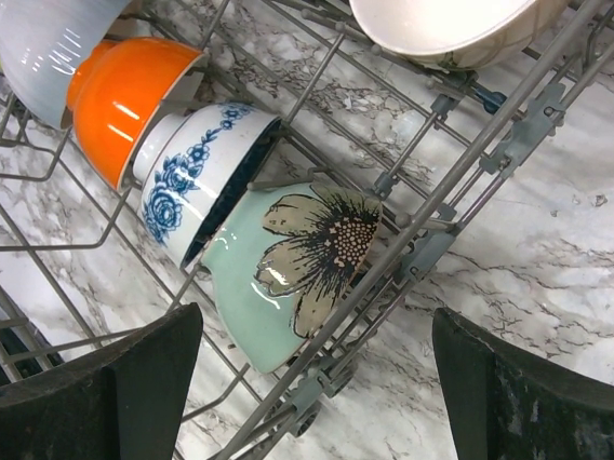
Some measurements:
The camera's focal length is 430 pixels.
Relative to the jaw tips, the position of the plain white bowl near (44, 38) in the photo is higher.
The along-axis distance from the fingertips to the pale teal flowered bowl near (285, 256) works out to 1.8 inches.
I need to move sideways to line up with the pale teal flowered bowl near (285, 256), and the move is 0.6 inches left.
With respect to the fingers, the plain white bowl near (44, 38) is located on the left.
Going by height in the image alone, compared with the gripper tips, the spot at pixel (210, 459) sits lower.
